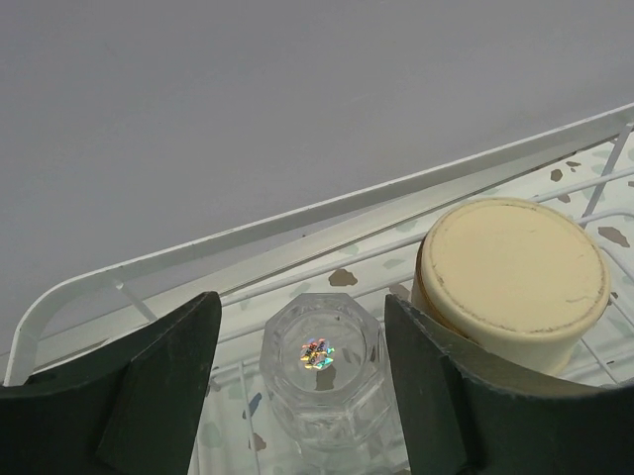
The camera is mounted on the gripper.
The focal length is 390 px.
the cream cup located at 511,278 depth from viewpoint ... 13.4 cm
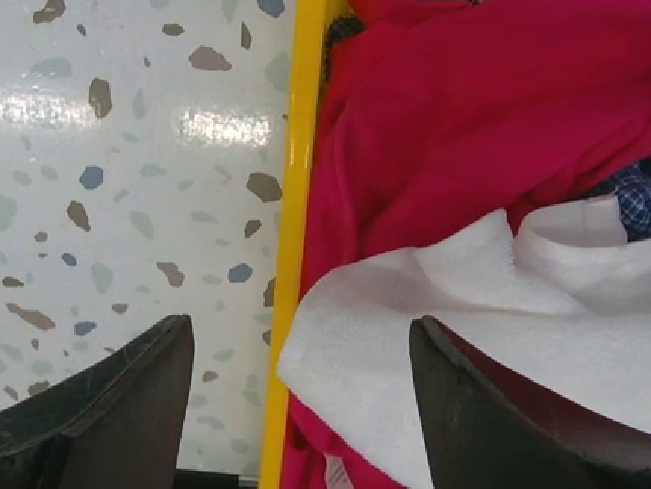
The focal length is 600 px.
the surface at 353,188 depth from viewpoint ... 25.6 cm
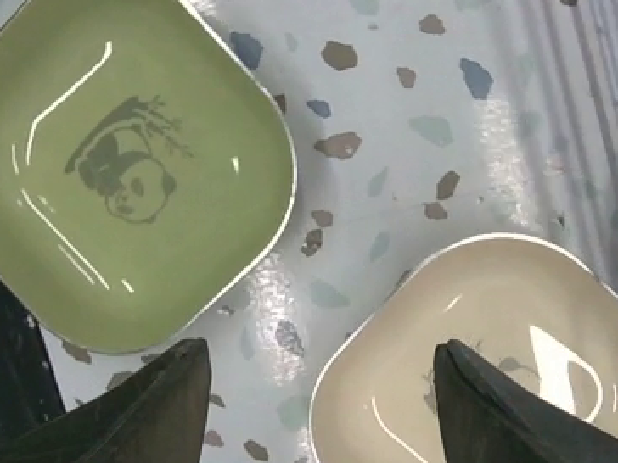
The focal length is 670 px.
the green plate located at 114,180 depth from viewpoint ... 32.1 cm
